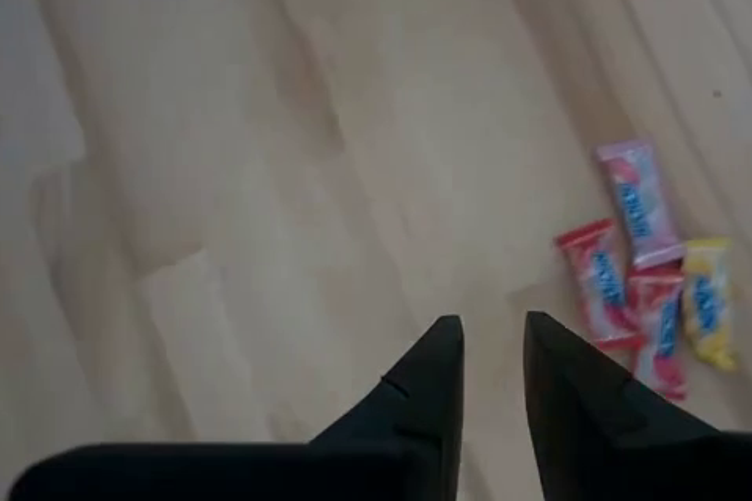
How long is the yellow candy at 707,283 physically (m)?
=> 0.06 m or so.
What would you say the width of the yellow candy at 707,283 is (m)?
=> About 0.02 m.
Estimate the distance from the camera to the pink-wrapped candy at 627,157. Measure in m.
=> Its depth is about 0.25 m.
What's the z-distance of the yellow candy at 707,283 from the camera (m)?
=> That's 0.23 m.
